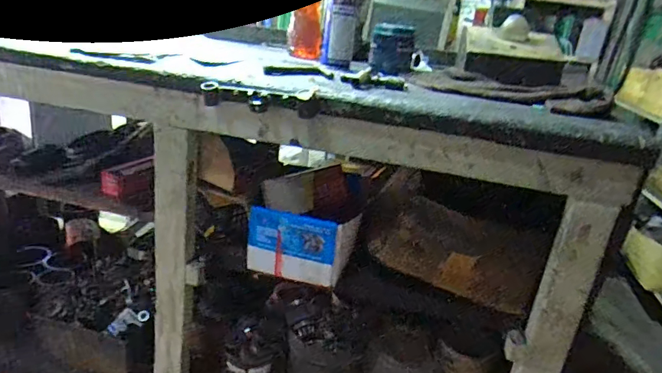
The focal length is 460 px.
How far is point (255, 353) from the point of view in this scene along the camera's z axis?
1003 millimetres

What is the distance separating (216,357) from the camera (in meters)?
1.067

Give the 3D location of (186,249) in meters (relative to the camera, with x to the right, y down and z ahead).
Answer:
(-0.289, 0.127, 0.922)

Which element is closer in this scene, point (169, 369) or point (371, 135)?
point (371, 135)

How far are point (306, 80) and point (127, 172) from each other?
583mm

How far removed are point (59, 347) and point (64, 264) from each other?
28.7 cm

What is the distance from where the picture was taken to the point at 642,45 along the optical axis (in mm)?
2138

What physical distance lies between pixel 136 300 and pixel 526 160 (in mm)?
933

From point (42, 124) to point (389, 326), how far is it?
1.042 metres

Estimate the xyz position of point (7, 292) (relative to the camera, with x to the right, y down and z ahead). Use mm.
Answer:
(-848, 278, 1214)

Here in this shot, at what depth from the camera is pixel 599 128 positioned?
676 millimetres

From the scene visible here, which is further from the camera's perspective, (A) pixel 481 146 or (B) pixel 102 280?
(B) pixel 102 280

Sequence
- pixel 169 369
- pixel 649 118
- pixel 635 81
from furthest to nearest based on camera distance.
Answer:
pixel 635 81, pixel 649 118, pixel 169 369

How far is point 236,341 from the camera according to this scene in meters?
1.013

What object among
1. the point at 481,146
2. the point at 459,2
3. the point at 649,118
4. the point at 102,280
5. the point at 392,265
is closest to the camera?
the point at 481,146

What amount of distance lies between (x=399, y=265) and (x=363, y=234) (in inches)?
4.52

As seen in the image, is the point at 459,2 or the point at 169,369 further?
the point at 459,2

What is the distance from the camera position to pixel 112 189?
1.120 metres

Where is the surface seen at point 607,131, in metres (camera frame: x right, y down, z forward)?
(0.401, -0.080, 0.671)

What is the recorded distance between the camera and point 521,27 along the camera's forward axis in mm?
924

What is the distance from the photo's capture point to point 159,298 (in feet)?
3.150

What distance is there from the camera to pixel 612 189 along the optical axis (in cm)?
70.2

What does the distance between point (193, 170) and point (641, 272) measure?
1740 mm
